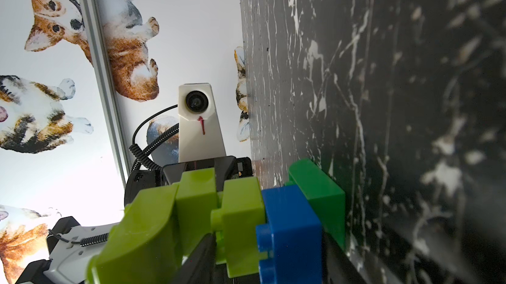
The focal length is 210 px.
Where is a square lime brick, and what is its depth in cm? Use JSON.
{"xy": [197, 201], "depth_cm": 9.6}
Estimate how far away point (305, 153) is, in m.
0.146
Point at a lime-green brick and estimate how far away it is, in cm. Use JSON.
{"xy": [240, 214], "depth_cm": 8.6}
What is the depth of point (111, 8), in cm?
58.6
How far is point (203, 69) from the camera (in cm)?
65.7
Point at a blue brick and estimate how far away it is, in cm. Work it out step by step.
Position in the image: (291, 272)
Opposite edges: (258, 246), (321, 241)
Size in pixels = sqrt((321 - 258)^2 + (246 - 241)^2) = 63 px
Real size ≈ 2.4 cm
Depth = focal length * real size / size in pixels = 210 * 2.4 / 63 = 8.0 cm
